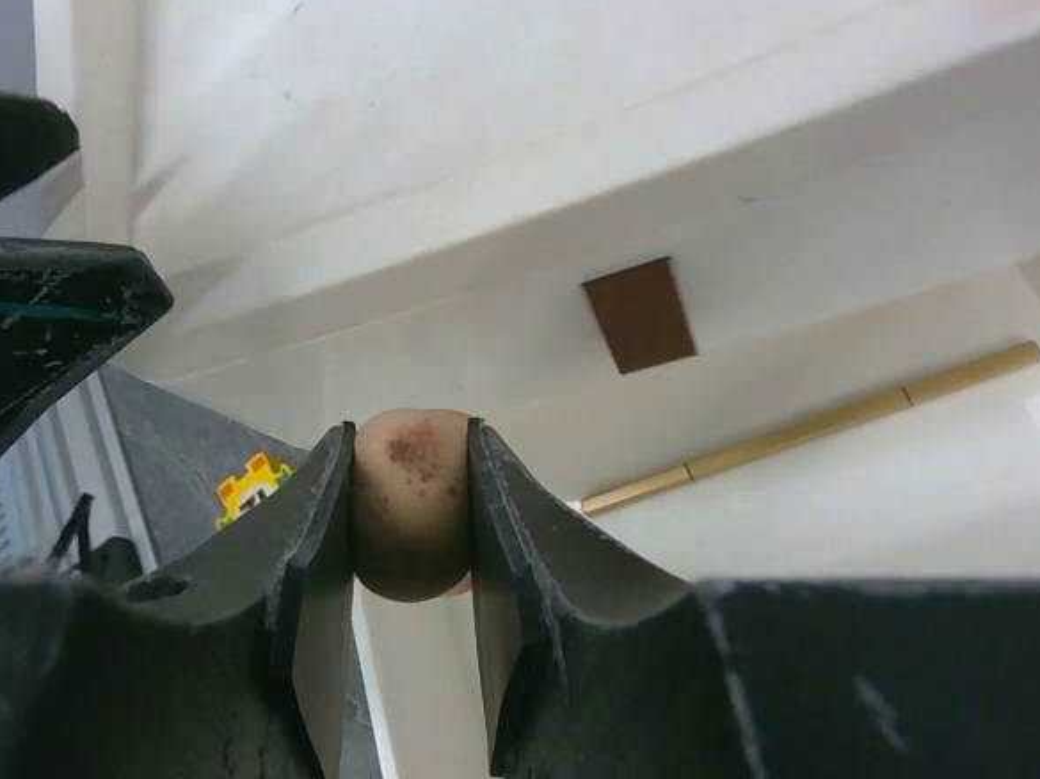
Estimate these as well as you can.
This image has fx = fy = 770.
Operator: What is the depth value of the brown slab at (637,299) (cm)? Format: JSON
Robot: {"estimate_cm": 17.5}
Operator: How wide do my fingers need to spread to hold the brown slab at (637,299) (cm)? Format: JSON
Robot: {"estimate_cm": 1.9}
